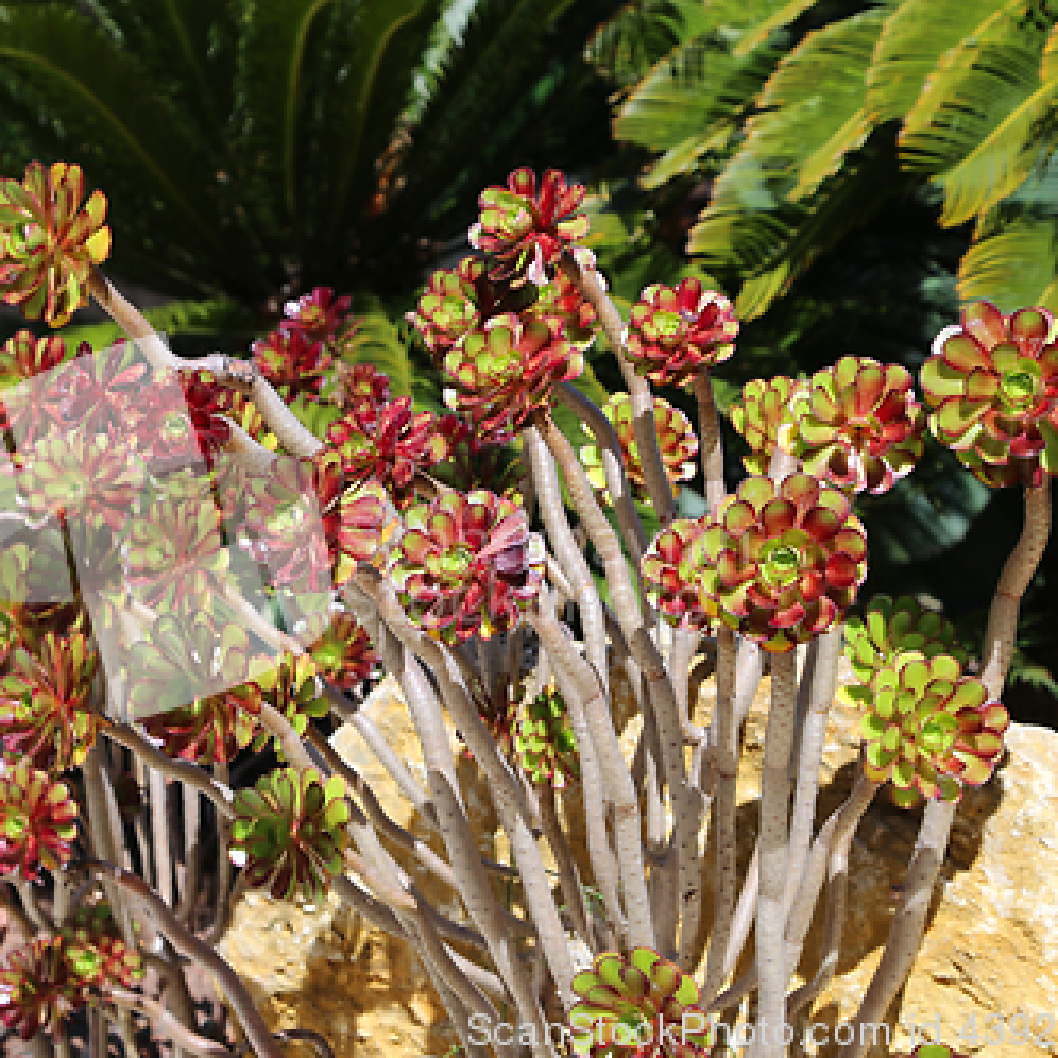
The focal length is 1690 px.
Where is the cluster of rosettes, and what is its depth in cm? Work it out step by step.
Pixel: (763, 562)
Opposite edges: (648, 584), (865, 543)
Size in pixels = sqrt((865 - 648)**2 + (584 - 543)**2) = 221 px
Physical size ~ 16.2 cm
Depth = focal length * physical size / size in pixels = 1690 * 16.2 / 221 = 123.9 cm
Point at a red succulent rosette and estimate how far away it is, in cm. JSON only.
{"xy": [1021, 393], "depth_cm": 128.7}
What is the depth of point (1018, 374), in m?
1.288
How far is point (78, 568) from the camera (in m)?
1.563
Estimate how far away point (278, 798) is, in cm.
151.5
